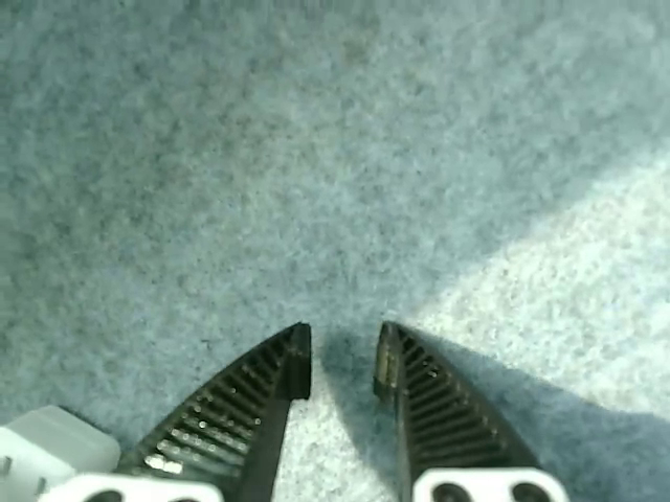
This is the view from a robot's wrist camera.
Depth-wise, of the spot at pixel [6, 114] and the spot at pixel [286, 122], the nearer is the spot at pixel [286, 122].
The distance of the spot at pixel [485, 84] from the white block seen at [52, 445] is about 14.9 centimetres.
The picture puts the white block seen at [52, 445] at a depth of 13.0 centimetres.
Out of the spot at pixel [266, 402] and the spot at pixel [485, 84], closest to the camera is the spot at pixel [266, 402].
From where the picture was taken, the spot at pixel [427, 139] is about 11.8 centimetres away.
